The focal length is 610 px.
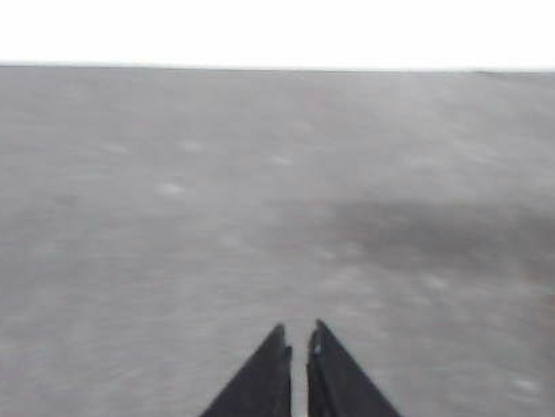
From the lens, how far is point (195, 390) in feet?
1.059

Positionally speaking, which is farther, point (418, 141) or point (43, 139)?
point (418, 141)

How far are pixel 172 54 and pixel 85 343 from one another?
42.5 cm

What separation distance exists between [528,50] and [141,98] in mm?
474

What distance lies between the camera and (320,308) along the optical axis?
380mm

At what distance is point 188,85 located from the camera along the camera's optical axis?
2.180 feet

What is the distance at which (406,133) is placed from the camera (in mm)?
598

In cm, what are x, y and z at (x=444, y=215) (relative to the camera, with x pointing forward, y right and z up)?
(47.6, 13.1, -0.6)

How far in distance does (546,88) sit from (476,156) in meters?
0.233

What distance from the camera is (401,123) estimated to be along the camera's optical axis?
618mm

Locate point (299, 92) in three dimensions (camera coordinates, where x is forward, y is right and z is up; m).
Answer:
(0.668, 0.024, 0.128)

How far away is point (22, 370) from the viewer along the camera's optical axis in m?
0.330

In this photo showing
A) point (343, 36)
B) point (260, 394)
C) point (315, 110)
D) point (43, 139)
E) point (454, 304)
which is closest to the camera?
point (260, 394)

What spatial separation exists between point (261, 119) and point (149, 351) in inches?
12.45

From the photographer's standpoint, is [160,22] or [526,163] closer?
[526,163]

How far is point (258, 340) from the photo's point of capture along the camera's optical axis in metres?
0.355

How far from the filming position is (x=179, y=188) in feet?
1.601

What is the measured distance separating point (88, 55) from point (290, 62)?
0.745 feet

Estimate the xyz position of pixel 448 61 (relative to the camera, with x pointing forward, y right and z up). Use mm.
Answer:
(741, 210, 181)

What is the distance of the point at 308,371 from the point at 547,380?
28.5cm

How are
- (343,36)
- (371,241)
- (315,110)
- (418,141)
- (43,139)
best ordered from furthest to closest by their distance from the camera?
(343,36)
(315,110)
(418,141)
(43,139)
(371,241)

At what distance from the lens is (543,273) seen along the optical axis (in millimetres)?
421

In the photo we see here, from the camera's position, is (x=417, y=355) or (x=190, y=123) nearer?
(x=417, y=355)
